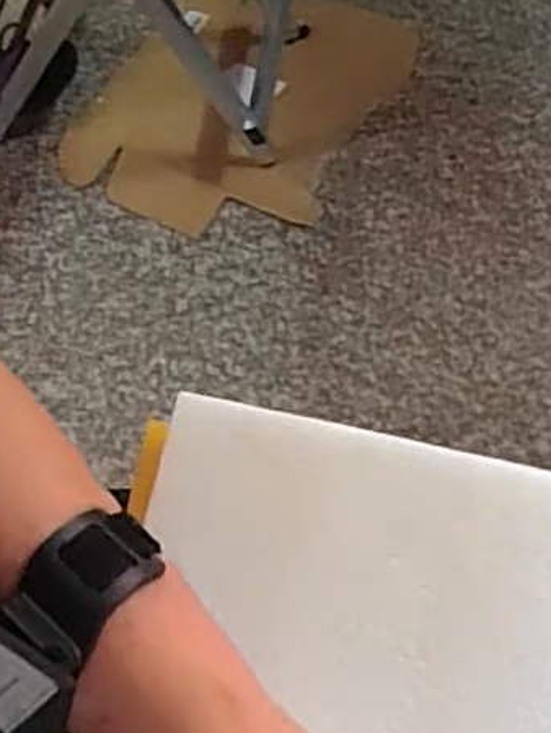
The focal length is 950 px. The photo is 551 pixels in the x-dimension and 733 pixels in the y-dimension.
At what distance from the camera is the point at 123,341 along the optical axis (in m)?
1.011

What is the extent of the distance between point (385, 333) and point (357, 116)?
12.32 inches

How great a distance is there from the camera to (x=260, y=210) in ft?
3.617

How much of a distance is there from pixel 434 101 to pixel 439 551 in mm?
918

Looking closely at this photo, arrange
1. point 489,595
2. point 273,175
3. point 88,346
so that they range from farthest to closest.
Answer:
point 273,175 > point 88,346 > point 489,595

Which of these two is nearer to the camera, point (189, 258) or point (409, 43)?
point (189, 258)

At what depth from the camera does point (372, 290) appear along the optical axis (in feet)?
3.448

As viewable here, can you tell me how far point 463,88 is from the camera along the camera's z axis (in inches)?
47.59

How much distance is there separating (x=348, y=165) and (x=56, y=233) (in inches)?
14.05

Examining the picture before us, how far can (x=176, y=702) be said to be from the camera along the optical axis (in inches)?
12.11

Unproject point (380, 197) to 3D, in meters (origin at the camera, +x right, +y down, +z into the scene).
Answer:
(0.122, -0.200, 1.112)

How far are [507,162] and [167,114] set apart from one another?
1.366ft

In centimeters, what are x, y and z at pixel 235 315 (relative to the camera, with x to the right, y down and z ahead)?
(-4.5, -5.8, 103.5)

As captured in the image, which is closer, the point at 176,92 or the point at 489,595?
the point at 489,595

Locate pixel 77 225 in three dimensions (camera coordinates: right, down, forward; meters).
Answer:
(-0.232, -0.166, 1.085)

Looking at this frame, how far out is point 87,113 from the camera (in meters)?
1.159

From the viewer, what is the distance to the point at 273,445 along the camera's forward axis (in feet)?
1.277

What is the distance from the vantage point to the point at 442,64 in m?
1.237

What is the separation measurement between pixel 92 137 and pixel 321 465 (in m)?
0.849

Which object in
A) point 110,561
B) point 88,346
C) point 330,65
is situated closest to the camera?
point 110,561

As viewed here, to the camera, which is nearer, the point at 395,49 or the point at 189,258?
the point at 189,258

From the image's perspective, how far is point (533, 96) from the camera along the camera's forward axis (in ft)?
3.943

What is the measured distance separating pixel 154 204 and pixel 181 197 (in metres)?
0.036
